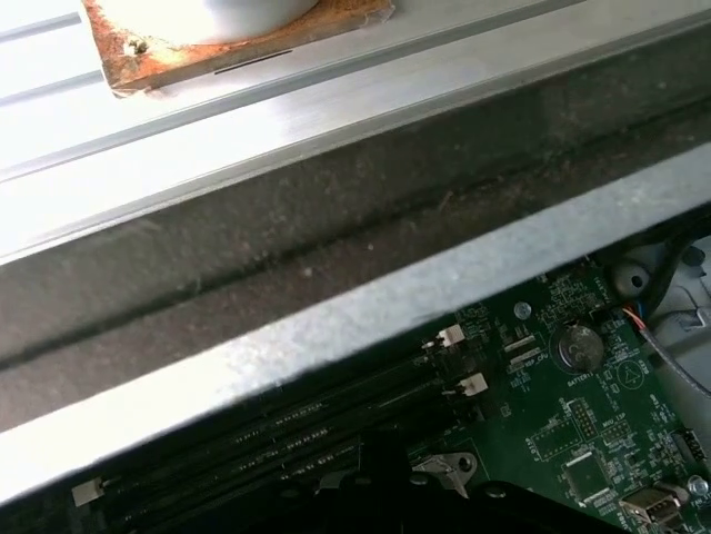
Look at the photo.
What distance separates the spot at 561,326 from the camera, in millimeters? 192 mm
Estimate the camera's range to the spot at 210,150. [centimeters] 22.5 cm
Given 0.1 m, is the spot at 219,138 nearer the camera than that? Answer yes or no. no
